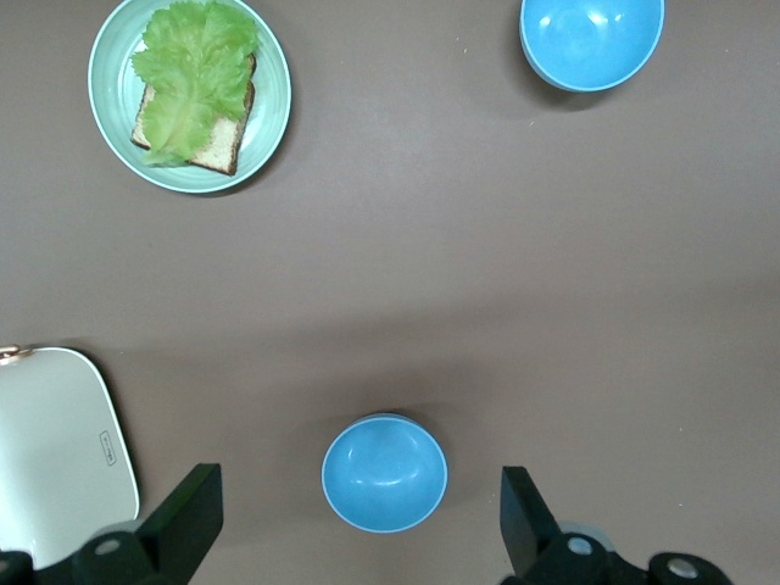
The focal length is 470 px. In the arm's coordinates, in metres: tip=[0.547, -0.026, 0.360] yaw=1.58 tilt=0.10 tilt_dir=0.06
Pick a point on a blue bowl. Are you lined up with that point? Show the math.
Blue bowl: at (385, 466)
Going straight down, the gripper lands at: (382, 294)
Offset right in the picture ~ -0.001 m
Offset up in the picture ~ -0.199 m
Picture right, in the arm's axes = (cos(yaw), sin(yaw)) = (cos(1.58), sin(1.58)) = (-0.009, 1.000)
Picture up, in the arm's axes = (-sin(yaw), cos(yaw)) = (-1.000, -0.009)
Move = offset right * picture right + offset up * picture up = -0.001 * (-0.009, 1.000) + (-0.199) * (-1.000, -0.009) = (0.199, 0.001) m
Target = tip + move = (0.547, -0.026) + (0.199, 0.001) = (0.746, -0.025) m
Length of the move = sqrt(0.199**2 + 0.001**2) = 0.199 m
Lined up (within 0.02 m)? 0.199 >= 0.02, so no
